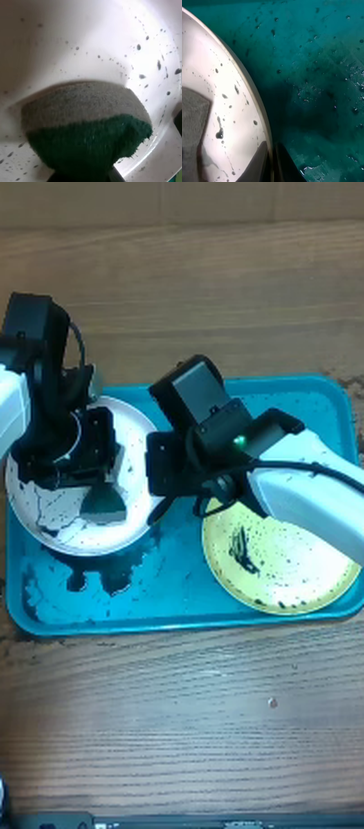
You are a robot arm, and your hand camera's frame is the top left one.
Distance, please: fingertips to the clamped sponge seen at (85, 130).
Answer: It's 1.3 in.
